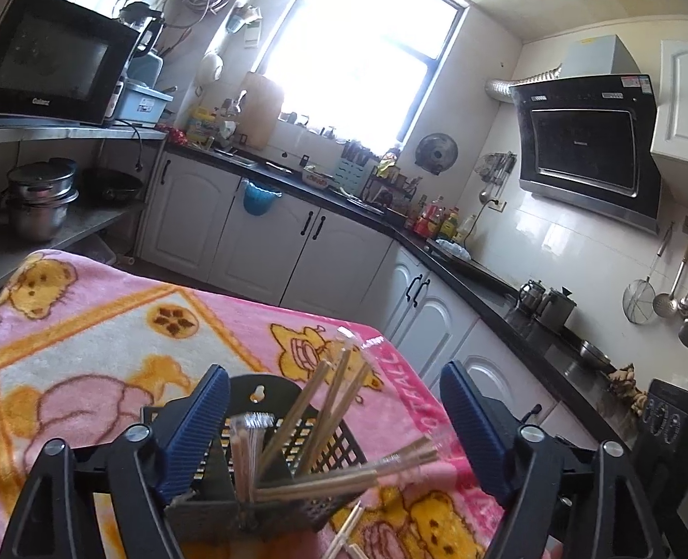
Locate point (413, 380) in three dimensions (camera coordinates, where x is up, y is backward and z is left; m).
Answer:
(-0.207, -0.628, -0.144)

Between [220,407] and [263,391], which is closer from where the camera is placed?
[220,407]

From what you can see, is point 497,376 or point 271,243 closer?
point 497,376

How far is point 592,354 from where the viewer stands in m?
0.783

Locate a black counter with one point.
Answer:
(477, 274)

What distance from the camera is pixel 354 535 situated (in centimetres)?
26.0

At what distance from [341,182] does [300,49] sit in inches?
39.21

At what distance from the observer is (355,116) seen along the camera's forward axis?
195.4 centimetres

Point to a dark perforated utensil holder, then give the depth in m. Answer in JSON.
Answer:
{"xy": [207, 516], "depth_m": 0.159}

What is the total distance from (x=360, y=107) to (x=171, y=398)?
2105 millimetres

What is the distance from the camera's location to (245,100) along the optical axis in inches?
64.65

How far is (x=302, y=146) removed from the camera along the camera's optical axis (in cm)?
189.1

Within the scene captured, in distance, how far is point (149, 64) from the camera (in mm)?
986

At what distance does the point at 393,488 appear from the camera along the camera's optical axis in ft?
1.090

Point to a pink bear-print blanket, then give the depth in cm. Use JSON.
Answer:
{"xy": [98, 333], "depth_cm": 34.2}

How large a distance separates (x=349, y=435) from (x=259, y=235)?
1.349 metres

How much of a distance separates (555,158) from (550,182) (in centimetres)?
12.9

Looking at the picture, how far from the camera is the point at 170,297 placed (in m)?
0.511

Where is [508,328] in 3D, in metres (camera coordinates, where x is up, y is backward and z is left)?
(-0.123, -0.743, -0.428)

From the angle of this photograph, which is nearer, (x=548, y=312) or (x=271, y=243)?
(x=548, y=312)
